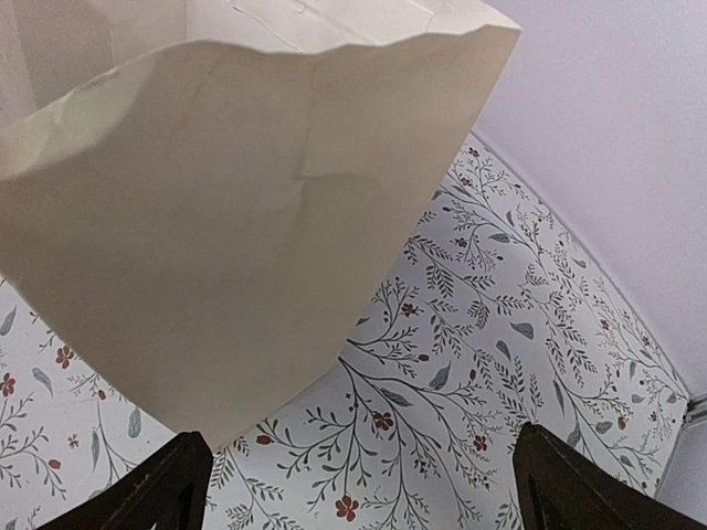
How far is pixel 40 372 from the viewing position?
0.22 m

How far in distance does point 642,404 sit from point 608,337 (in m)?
0.10

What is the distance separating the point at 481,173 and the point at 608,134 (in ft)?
0.62

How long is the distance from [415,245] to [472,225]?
0.09 meters

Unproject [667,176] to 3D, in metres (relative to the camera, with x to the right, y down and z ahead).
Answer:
(0.393, -0.109, 0.351)

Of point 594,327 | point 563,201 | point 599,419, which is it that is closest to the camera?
point 599,419

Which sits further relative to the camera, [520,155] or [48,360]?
[520,155]

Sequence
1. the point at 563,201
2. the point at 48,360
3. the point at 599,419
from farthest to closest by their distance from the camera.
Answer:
1. the point at 563,201
2. the point at 599,419
3. the point at 48,360

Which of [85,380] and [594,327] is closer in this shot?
[85,380]

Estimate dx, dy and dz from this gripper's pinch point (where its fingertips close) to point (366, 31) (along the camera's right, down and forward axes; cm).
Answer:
(0.2, -13.1, 1.8)

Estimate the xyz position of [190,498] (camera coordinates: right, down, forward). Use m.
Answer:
(-0.044, 0.063, 0.080)

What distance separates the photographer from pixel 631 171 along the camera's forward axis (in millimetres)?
391

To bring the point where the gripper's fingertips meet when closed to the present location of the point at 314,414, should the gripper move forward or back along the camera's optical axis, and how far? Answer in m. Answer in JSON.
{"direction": "forward", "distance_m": 0.176}

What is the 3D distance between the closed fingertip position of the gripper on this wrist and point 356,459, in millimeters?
190

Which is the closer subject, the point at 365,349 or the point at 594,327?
the point at 365,349

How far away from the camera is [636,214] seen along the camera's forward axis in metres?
0.41

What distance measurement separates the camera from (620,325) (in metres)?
0.41

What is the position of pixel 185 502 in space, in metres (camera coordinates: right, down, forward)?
(-0.045, 0.064, 0.079)

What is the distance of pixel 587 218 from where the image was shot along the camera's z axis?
471 mm

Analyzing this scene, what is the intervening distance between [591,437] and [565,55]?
18.37 inches

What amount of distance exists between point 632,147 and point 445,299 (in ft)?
1.07

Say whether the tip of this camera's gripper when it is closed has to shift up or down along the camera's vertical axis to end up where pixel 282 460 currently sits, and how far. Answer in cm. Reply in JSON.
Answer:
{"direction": "down", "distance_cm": 9.2}

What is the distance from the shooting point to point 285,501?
228 mm

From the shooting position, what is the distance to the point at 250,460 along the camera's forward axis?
0.782 feet

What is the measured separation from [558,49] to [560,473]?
521mm

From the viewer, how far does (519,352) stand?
0.34 m

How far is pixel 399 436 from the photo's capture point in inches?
10.83
